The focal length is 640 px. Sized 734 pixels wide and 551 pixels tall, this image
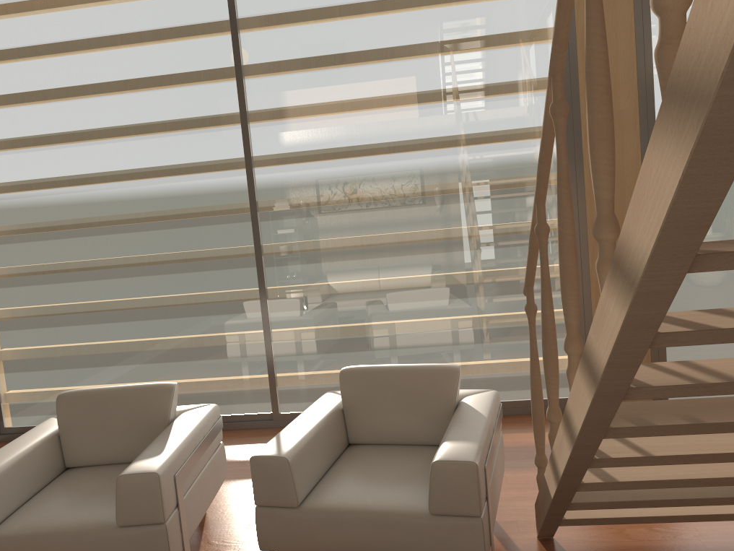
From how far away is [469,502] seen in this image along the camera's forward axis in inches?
88.1

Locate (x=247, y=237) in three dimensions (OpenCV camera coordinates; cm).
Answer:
(-84, -26, 448)

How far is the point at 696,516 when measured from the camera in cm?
253

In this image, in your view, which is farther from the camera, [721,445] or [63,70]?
[63,70]

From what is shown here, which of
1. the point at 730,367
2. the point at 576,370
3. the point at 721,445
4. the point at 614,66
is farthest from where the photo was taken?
the point at 614,66

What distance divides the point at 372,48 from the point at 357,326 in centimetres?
187

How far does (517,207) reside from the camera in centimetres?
423

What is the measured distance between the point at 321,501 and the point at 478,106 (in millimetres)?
2777

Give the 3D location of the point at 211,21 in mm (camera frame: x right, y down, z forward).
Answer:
(-1054, -1726, 4345)

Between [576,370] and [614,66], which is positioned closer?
[576,370]

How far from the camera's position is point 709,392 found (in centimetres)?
145

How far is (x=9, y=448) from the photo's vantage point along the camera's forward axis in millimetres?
2826

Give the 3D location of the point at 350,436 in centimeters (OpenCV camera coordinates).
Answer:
(-8, 75, 300)

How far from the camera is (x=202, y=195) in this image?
4.48m

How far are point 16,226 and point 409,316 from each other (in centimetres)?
293

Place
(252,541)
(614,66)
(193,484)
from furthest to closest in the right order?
(614,66) > (252,541) > (193,484)

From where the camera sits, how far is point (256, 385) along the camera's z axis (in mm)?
4592

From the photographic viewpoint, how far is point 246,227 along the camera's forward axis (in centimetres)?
447

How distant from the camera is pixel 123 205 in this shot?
14.9 feet

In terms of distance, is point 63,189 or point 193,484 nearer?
point 193,484

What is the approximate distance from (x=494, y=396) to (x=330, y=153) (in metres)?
2.13

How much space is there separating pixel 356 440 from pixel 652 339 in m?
1.99

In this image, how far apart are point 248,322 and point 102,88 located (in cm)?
193
